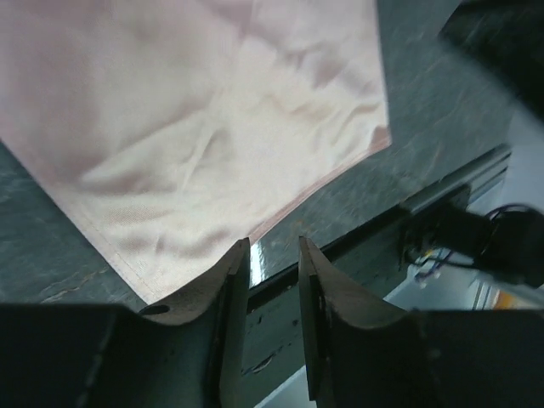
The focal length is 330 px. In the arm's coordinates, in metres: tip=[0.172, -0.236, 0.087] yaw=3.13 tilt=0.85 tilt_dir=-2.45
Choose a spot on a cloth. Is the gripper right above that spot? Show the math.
Cloth: at (176, 123)
Going straight down, the gripper lands at: (187, 198)
Error right in the image ≈ -0.002 m
Error up in the image ≈ 0.047 m
Image right, in the arm's axes = (cos(yaw), sin(yaw)) = (cos(3.13), sin(3.13)) = (-1.000, 0.012)
Image up, in the arm's axes = (-sin(yaw), cos(yaw)) = (-0.012, -1.000)
Move = error right · image right + error up · image up = -0.002 · (-1.000, 0.012) + 0.047 · (-0.012, -1.000) = (0.001, -0.047) m
Goal = tip + move = (0.172, -0.236) + (0.001, -0.047) = (0.173, -0.283) m
Length of the move = √(0.001² + (-0.047)²) = 0.047 m
Lined up (within 0.02 m)? 0.047 ≥ 0.02, so no
